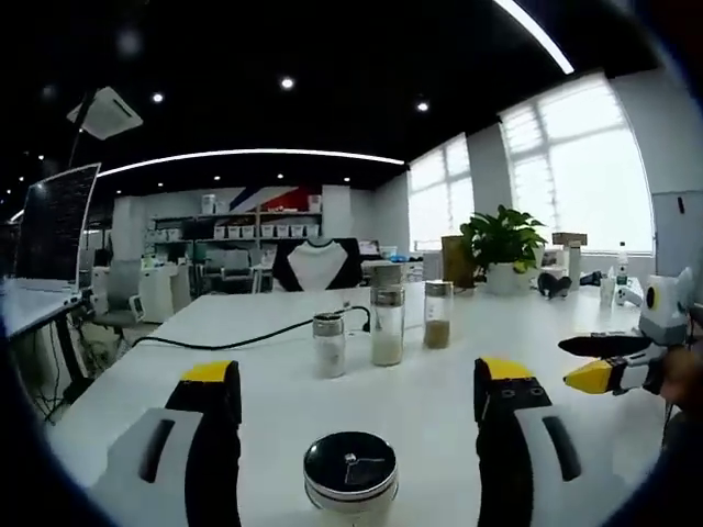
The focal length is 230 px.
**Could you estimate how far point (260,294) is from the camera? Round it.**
Approx. 94 centimetres

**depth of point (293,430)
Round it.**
Approx. 19 centimetres

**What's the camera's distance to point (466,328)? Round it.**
Approx. 48 centimetres

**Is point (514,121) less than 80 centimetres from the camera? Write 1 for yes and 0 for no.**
0

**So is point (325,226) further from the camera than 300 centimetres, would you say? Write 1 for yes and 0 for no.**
1

